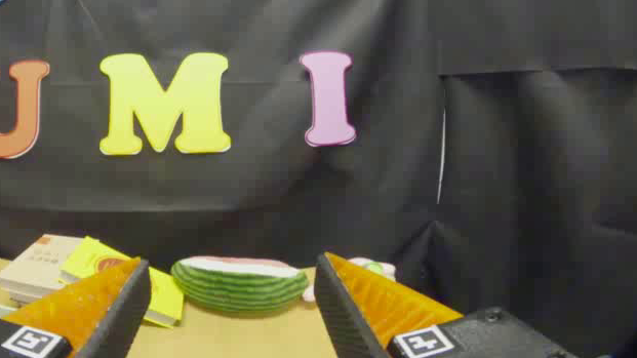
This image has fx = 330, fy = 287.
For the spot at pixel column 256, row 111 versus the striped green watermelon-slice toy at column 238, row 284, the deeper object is the spot at pixel column 256, row 111.
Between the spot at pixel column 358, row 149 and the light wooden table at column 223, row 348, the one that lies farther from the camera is the spot at pixel column 358, row 149.
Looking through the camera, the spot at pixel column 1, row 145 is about 58.3 centimetres away.
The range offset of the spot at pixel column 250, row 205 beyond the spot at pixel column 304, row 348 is 31.8 centimetres.
